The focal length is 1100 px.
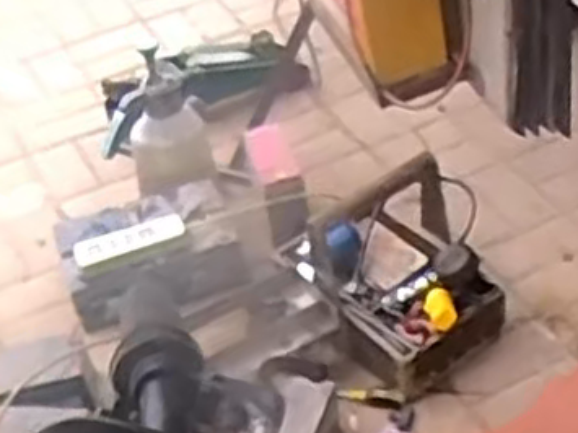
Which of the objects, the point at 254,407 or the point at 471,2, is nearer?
the point at 254,407

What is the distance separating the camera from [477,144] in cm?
205.1

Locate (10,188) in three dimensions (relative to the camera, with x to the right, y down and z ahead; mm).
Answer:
(-528, -54, 2159)

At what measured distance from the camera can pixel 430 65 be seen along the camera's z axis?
5.378 feet

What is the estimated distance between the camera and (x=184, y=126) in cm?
194.8

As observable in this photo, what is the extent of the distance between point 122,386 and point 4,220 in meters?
1.574

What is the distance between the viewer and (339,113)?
7.064 feet

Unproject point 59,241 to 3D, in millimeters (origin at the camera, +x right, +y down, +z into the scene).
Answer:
(-393, 44, 1939)

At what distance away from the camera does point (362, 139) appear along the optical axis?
2.104 m

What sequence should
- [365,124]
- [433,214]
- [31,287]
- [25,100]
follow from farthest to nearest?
[25,100] → [365,124] → [31,287] → [433,214]

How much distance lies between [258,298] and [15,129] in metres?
0.821

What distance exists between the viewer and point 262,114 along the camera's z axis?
7.340ft

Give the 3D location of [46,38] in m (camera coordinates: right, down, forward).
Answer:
(-0.538, -0.397, 2.524)

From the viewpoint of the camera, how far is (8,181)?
2.171 m

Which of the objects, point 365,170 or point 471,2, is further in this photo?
point 365,170

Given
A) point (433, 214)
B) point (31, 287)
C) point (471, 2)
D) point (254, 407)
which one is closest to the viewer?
point (254, 407)

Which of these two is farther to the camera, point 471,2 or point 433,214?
point 433,214

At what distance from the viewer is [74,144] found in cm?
218.9

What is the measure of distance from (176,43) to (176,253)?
2.597ft

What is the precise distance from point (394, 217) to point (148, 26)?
2.877 ft

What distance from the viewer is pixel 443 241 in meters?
1.730

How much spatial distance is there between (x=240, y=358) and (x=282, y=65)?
0.845 meters

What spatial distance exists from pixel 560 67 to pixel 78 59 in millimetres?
1225
